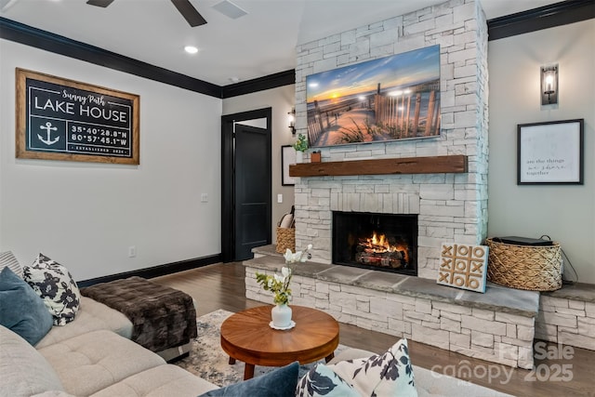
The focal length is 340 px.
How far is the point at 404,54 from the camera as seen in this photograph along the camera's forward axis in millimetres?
3305

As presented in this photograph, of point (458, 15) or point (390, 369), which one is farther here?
point (458, 15)

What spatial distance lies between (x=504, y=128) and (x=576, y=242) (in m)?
1.21

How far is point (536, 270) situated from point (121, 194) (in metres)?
4.54

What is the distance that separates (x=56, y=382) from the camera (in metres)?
1.22

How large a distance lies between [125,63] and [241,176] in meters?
2.34

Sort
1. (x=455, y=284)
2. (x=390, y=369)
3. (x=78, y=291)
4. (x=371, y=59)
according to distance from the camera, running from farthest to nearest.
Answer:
(x=371, y=59)
(x=455, y=284)
(x=78, y=291)
(x=390, y=369)

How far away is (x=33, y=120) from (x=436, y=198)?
4.17 meters

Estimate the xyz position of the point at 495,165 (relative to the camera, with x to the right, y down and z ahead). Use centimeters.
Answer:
(197, -32, 342)

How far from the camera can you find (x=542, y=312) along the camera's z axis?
2822 millimetres

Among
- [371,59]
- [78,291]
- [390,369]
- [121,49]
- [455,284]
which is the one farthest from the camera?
[121,49]

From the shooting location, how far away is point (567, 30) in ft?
10.0

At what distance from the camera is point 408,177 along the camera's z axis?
335 centimetres

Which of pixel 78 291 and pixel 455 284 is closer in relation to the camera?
pixel 78 291

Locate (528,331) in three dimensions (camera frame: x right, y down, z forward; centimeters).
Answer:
(161, 93, 239)

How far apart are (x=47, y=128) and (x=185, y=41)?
1776mm

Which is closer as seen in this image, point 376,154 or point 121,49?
point 376,154

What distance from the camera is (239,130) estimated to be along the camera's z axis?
583 centimetres

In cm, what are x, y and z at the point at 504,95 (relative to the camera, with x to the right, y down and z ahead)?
(202, -101, 335)

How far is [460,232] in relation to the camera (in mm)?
3068

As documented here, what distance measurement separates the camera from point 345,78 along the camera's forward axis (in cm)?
367

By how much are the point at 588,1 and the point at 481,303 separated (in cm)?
275

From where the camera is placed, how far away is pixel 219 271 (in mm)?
5199
